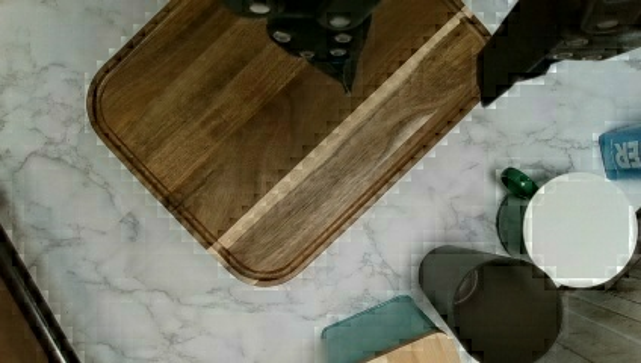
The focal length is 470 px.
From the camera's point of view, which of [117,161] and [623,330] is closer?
[623,330]

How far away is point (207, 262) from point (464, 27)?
39.3 centimetres

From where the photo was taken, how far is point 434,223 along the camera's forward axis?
0.54 m

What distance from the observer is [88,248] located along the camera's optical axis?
1.737ft

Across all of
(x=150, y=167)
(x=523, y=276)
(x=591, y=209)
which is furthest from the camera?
(x=150, y=167)

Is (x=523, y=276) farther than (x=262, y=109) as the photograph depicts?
No

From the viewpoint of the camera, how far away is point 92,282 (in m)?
0.53

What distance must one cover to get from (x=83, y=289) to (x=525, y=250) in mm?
480

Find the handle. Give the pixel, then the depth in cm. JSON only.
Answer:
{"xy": [27, 307], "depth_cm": 44.3}

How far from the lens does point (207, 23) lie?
0.52 m

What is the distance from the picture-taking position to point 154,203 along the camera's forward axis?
0.53 m

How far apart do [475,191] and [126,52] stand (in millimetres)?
426

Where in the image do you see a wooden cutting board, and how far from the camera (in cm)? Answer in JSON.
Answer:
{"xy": [280, 142], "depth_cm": 51.9}

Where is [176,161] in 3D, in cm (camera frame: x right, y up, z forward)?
(-16.8, 1.7, 51.7)

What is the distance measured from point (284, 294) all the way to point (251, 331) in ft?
0.19

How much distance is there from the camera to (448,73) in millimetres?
525

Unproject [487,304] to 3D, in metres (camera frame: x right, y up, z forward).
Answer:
(0.162, -0.130, 0.474)

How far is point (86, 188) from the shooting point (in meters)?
0.53

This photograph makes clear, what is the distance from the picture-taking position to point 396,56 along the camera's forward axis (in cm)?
52.3
